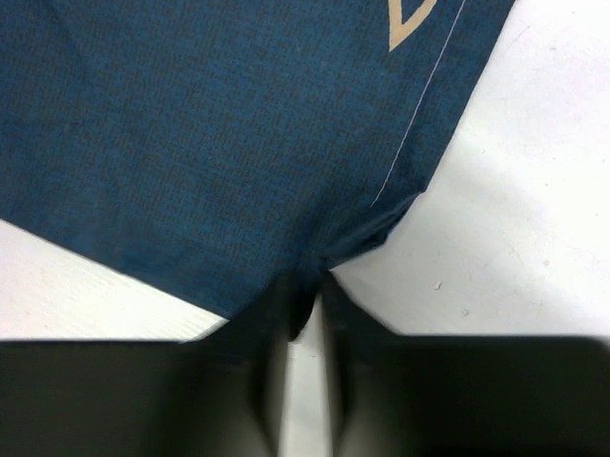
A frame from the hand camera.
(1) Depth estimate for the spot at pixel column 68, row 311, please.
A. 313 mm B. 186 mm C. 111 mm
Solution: B
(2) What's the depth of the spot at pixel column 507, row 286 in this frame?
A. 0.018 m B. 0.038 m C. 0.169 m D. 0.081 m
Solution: C
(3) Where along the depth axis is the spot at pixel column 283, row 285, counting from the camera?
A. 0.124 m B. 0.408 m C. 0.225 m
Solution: A
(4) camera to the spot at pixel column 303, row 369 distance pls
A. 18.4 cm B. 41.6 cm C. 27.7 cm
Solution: A
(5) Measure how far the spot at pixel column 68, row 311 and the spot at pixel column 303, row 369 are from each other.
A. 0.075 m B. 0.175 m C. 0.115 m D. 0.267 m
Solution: C
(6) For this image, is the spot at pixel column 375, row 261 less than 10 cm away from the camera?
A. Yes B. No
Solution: B
